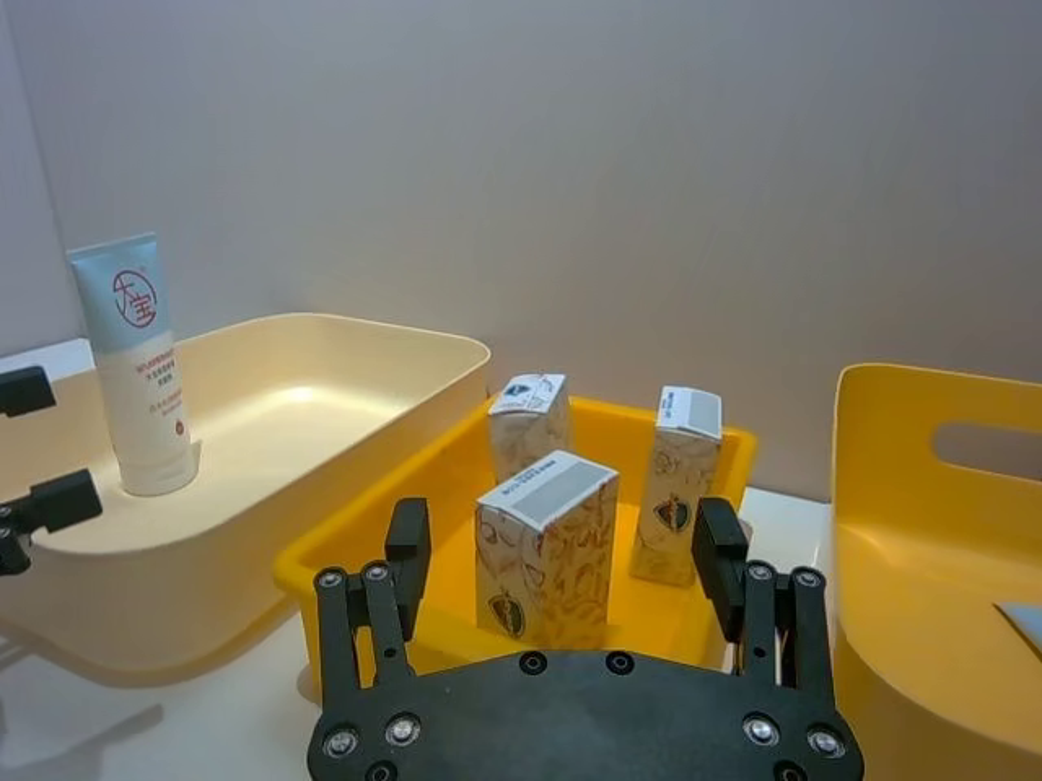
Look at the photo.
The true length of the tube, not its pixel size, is 17.4 cm.
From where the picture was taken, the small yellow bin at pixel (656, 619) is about 34.3 cm away.
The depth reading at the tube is 40.6 cm.
